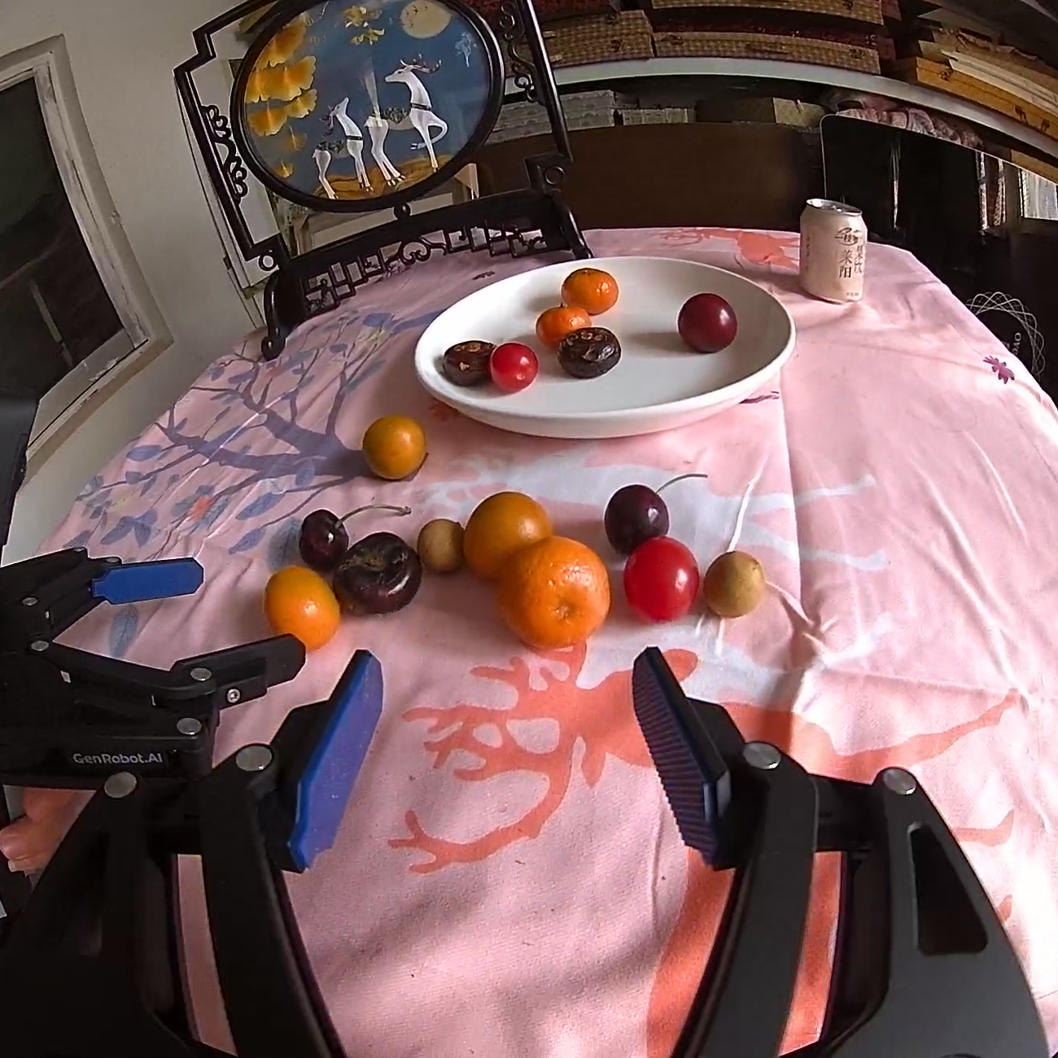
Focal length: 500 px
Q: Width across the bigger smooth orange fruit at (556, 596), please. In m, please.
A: Maybe 0.040 meters.
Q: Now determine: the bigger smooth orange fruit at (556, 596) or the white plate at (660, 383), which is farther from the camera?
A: I'd go with the white plate.
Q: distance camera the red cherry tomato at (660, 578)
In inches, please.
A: It's about 6.8 inches away.
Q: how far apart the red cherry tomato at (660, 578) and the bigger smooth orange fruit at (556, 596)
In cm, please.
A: Straight line: 3.9 centimeters.
